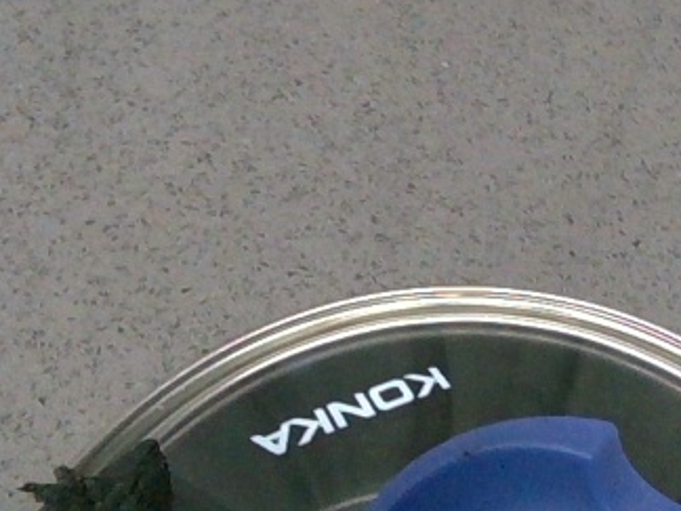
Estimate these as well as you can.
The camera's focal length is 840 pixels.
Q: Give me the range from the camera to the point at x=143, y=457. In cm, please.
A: About 9.5 centimeters.
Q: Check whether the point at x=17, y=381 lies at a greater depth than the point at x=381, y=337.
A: Yes.
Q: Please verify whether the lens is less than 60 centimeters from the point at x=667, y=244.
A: Yes.
